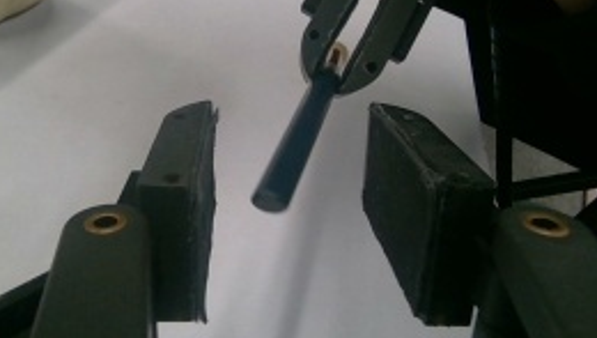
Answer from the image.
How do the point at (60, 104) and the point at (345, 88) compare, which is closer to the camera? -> The closer one is the point at (345, 88).
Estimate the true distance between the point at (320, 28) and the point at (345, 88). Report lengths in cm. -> Somewhere around 1.9 centimeters.
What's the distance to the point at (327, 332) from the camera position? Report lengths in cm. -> The camera is 19.7 centimeters from the point at (327, 332).
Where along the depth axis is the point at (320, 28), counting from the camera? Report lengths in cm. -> The depth is 14.6 centimeters.
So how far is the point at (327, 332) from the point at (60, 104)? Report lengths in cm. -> Best guess: 15.5 centimeters.
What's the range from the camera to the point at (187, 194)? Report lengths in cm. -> Around 7.5 centimeters.
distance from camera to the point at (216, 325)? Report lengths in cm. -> I'd say 18.1 centimeters.
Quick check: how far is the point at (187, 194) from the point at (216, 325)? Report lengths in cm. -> Close to 11.8 centimeters.
